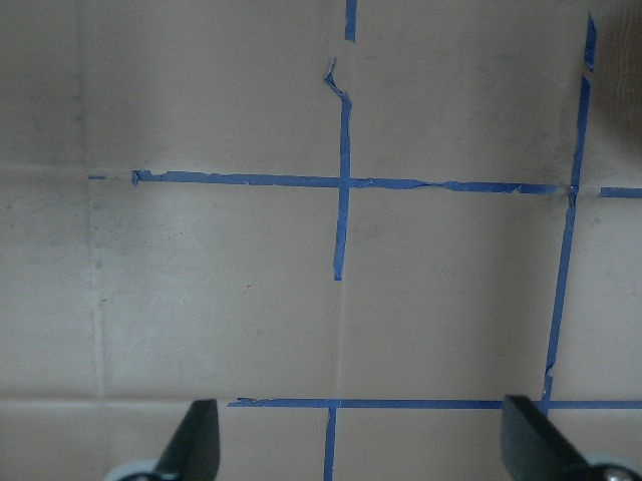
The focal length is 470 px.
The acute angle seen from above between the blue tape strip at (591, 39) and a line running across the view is 88 degrees.
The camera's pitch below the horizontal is 79 degrees.
